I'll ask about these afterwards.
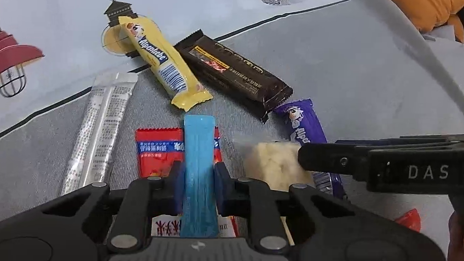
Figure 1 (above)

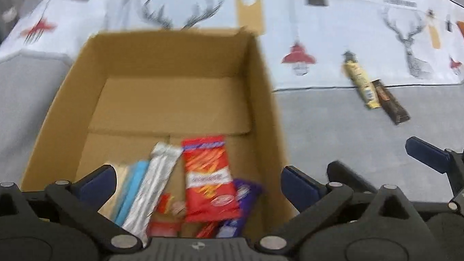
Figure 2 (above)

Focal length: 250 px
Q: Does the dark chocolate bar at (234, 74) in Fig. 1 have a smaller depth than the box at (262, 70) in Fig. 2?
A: Yes.
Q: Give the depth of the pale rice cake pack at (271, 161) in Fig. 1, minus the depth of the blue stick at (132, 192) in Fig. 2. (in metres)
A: -0.135
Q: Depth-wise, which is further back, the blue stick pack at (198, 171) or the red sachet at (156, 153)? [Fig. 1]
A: red sachet
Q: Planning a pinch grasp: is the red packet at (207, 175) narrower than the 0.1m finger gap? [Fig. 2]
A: Yes.
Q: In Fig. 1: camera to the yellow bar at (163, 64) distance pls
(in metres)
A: 0.212
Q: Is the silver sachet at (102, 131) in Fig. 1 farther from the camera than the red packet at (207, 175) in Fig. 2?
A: No.
